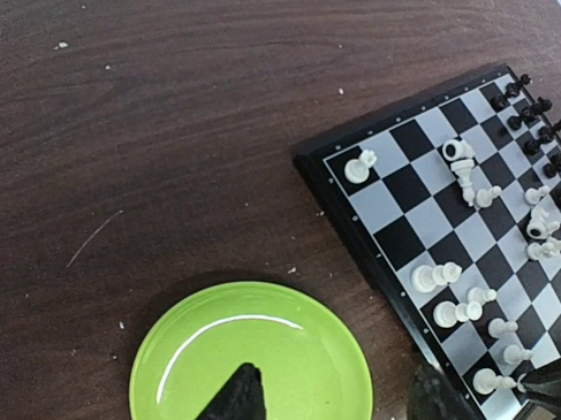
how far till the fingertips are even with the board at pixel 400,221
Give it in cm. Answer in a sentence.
The approach-axis offset between the TCP and the board at pixel 400,221 is 18.2 cm.
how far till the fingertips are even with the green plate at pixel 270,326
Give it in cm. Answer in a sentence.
The approach-axis offset between the TCP and the green plate at pixel 270,326 is 11.3 cm.
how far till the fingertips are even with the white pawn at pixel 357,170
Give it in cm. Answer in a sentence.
The approach-axis offset between the TCP and the white pawn at pixel 357,170 is 19.7 cm.
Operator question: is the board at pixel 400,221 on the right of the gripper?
Yes.
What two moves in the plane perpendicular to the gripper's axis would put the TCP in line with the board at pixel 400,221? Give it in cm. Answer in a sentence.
In the gripper's own frame, pointing the fingers straight at the board at pixel 400,221 calls for a shift of 4.6 cm right and 5.6 cm down.
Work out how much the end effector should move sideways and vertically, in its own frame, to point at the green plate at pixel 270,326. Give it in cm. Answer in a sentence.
To center the green plate at pixel 270,326 on the tool axis, the gripper moves 4.3 cm left and 9.5 cm down.
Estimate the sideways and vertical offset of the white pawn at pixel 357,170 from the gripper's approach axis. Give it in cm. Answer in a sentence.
The sideways and vertical offset from the gripper's axis to the white pawn at pixel 357,170 is 1.5 cm right and 2.3 cm down.
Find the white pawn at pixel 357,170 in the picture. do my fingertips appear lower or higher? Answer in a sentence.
In the picture, the fingertips appear lower than the white pawn at pixel 357,170.
